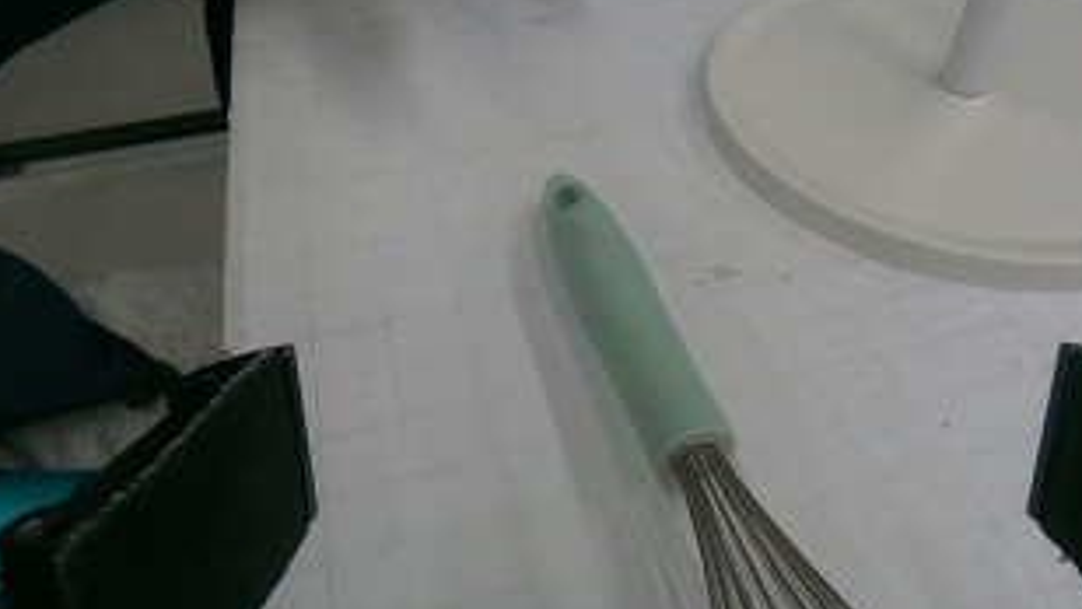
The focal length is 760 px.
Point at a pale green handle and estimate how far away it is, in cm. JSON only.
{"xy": [677, 418], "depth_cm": 18.5}
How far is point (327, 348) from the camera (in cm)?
23.6
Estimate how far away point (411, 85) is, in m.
0.335
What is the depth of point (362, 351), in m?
0.235
